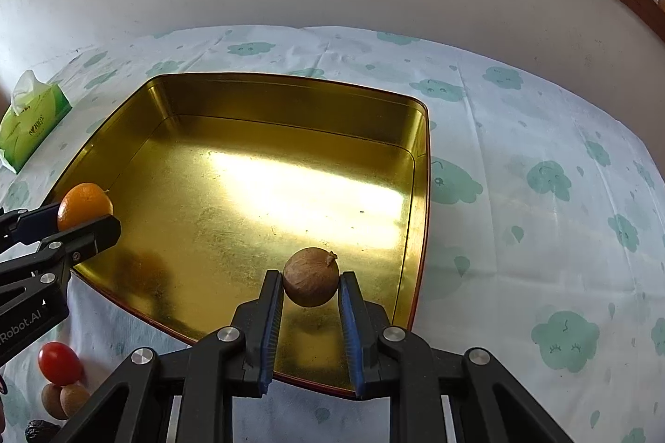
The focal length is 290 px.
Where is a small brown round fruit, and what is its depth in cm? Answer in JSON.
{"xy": [310, 272], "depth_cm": 11.1}
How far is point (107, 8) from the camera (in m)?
0.509
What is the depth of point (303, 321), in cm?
14.5
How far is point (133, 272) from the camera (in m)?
0.162
